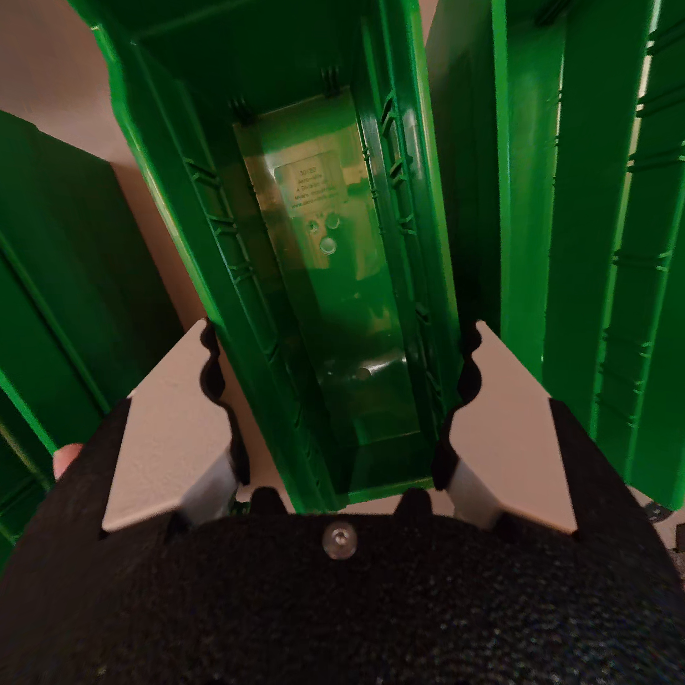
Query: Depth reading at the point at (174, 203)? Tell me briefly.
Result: That's 10.9 centimetres.
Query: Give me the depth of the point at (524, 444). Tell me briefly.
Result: Maybe 7.2 centimetres.
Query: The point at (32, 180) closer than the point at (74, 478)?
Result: no
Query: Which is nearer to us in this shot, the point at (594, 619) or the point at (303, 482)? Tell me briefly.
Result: The point at (594, 619) is nearer the lens.
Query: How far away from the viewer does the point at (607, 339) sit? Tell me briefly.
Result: 17.5 centimetres, roughly.
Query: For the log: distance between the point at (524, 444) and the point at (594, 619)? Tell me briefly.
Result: approx 3.3 centimetres
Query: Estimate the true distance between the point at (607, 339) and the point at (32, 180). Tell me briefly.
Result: About 31.2 centimetres, straight-line.
